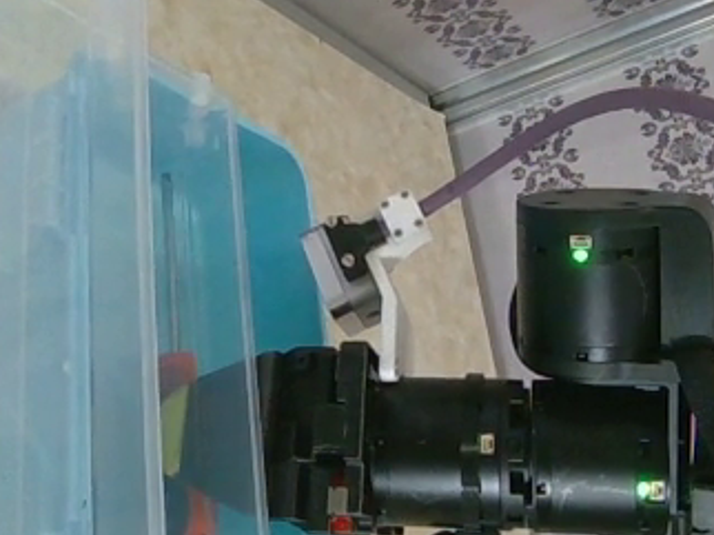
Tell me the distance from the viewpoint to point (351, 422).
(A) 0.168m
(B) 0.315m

(B)

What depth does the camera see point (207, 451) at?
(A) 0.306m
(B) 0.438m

(A)

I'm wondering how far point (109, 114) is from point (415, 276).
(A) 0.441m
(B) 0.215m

(A)

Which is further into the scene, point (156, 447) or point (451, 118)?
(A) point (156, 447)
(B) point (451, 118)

(B)

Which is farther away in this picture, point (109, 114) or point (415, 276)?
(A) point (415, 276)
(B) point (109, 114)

(A)

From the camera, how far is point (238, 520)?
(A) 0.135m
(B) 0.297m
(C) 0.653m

(B)

